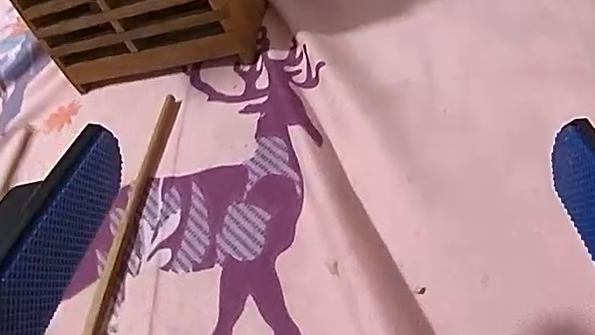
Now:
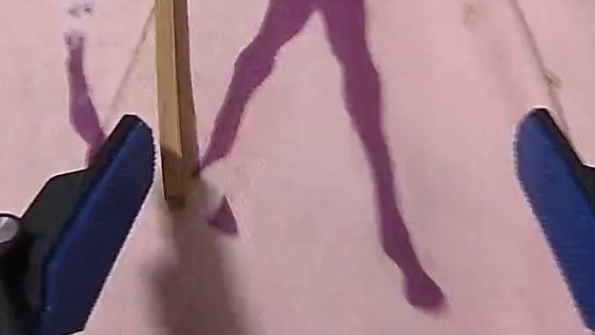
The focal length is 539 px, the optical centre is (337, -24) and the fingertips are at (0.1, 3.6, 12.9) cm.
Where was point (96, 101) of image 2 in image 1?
out of view
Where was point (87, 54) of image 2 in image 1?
out of view
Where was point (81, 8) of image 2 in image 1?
[110, 330]
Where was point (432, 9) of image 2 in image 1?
[322, 269]
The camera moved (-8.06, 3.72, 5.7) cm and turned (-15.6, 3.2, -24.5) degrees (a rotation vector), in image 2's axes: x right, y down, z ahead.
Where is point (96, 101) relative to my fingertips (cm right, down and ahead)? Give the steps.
Same point in image 1: out of view, so can't triangulate
Depth ≈ 13.7 cm
Right of the camera ≈ -6.7 cm
Down from the camera ≈ 3.5 cm
Offset = (right, down, depth) - fingertips = (-6.7, 3.5, 13.7) - (0.1, 3.6, 12.9) = (-6.8, -0.1, 0.8) cm
Would the fingertips close on that exact spot? no
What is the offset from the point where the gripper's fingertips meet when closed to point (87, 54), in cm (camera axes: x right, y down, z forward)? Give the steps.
Same point in image 1: out of view, so can't triangulate
Depth ≈ 14.6 cm
Right of the camera ≈ -7.4 cm
Down from the camera ≈ 2.3 cm
Offset = (right, down, depth) - fingertips = (-7.4, 2.3, 14.6) - (0.1, 3.6, 12.9) = (-7.5, -1.3, 1.7) cm
Would the fingertips close on that exact spot? no
